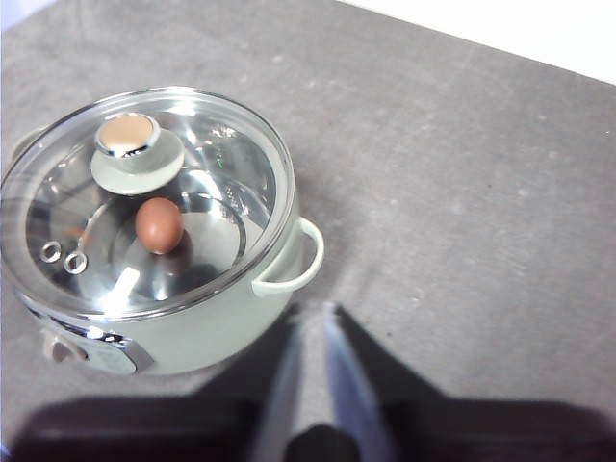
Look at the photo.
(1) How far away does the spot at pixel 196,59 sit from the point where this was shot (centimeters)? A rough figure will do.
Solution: 68 cm
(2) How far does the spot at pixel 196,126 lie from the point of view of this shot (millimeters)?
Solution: 426 mm
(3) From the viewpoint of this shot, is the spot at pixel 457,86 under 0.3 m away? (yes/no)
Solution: no
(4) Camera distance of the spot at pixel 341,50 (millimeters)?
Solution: 692 mm
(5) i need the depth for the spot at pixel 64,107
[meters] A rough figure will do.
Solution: 0.61 m
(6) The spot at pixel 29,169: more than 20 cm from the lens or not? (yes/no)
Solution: yes
